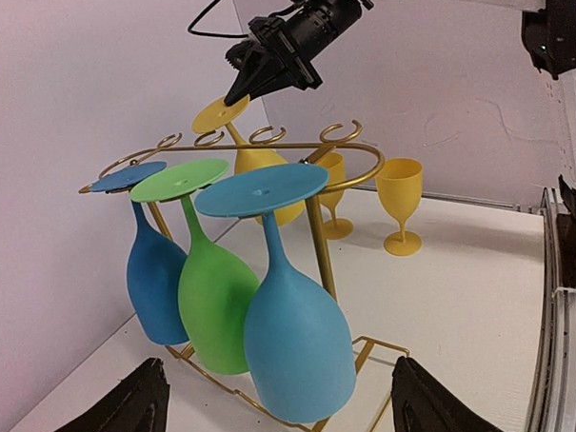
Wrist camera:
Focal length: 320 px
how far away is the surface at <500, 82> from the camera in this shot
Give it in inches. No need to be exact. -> Approx. 21 inches.
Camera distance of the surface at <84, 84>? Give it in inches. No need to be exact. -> Approx. 19 inches.
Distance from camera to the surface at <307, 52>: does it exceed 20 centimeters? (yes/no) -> Yes.
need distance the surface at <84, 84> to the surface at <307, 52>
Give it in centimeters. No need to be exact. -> Approx. 43 centimeters.
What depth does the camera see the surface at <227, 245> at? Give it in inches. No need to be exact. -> Approx. 30 inches.
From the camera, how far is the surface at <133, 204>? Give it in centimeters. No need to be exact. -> Approx. 27 centimeters.
